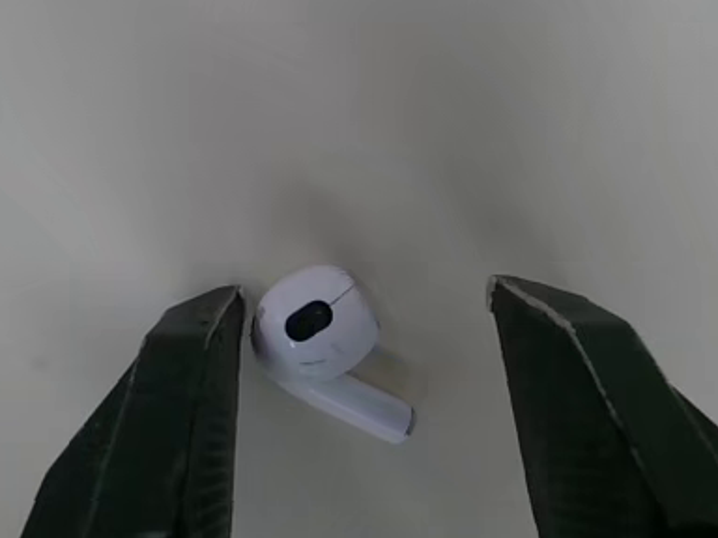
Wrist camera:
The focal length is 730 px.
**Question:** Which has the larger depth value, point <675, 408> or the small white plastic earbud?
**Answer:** The small white plastic earbud

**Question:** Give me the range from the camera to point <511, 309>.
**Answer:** 9.7 centimetres

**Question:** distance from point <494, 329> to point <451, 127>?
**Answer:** 3.0 centimetres

